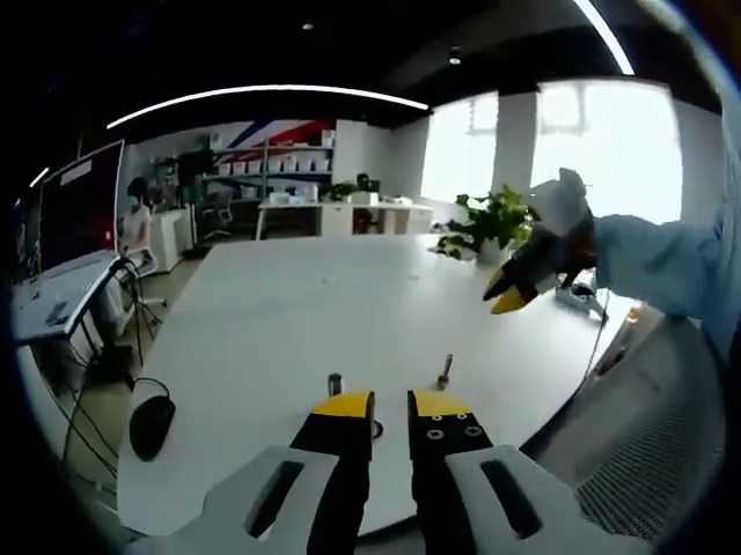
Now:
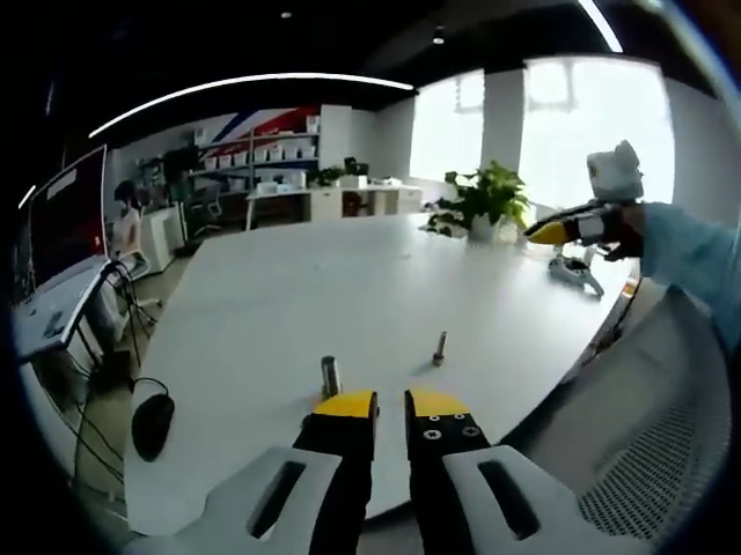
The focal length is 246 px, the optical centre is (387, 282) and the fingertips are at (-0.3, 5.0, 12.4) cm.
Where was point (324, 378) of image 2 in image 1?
[330, 393]
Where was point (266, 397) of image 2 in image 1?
[270, 406]
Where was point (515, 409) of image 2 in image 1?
[516, 431]
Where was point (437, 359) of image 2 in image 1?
[441, 381]
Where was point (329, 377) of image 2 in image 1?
[334, 393]
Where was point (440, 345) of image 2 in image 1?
[446, 367]
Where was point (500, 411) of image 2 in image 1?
[503, 433]
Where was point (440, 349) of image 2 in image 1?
[446, 372]
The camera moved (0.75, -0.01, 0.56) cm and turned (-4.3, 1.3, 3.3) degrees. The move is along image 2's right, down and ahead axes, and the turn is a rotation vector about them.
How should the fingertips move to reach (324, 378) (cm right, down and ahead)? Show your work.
Same point in image 1: (330, 393)
Lens distortion: small
Without the rotation = (330, 393) rotated by (4.3, -1.3, -3.3) degrees = (332, 375)
Shift in x = 332 - 324 = 8 px, too small to triangulate
Estimated depth ≈ 27.6 cm
Right of the camera ≈ -7.6 cm
Down from the camera ≈ 11.7 cm
From the fingertips = (right, down, depth) - fingertips = (-7.6, 11.7, 27.6) - (-0.3, 5.0, 12.4) = (-7.3, 6.7, 15.2) cm
Between the fingers? no
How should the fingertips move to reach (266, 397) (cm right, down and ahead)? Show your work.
Same point in image 1: (270, 406)
Lens distortion: too large to triangulate
Estimated depth ≈ 28.1 cm
Right of the camera ≈ -16.5 cm
Down from the camera ≈ 15.8 cm
From the fingertips = (right, down, depth) - fingertips = (-16.5, 15.8, 28.1) - (-0.3, 5.0, 12.4) = (-16.2, 10.8, 15.7) cm
Between the fingers? no
